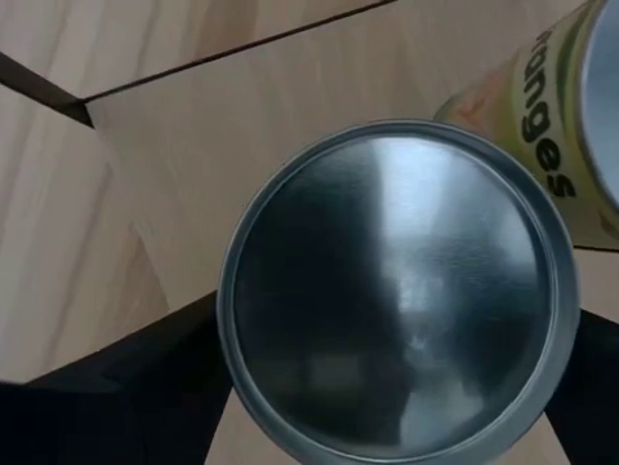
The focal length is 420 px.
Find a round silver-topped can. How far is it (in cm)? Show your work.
Position in the image: (400, 292)
Opposite edges: (219, 291), (577, 291)
Apparent size = 577 - 219 = 358 px
Physical size ≈ 6.5 cm
Distance from the camera = focal length * physical size / apparent size = 420 * 6.5 / 358 = 7.6 cm
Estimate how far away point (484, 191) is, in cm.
7.7
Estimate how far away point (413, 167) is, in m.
0.078
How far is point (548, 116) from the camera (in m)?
0.093
